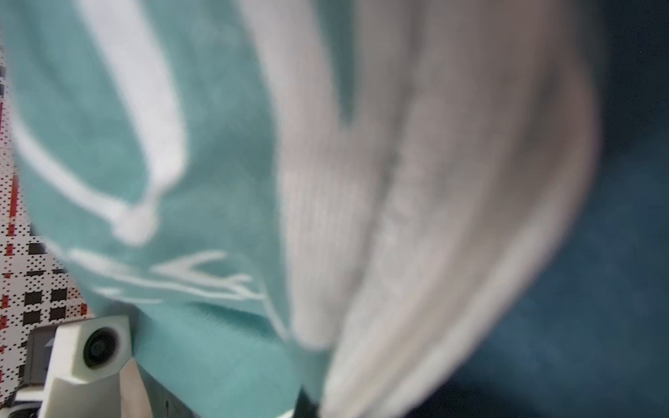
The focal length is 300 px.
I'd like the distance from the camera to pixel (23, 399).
I'd estimate 6.7 inches.
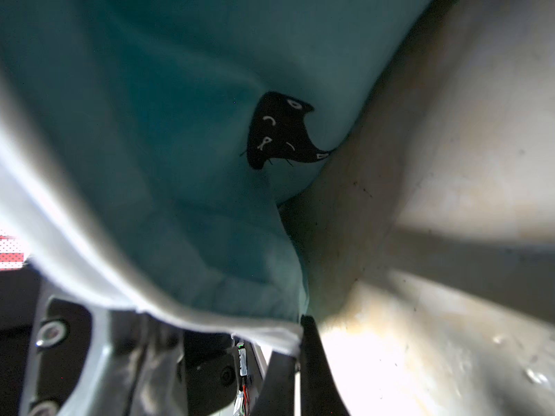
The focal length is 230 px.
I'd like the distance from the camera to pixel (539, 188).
I'd estimate 2.4 inches.
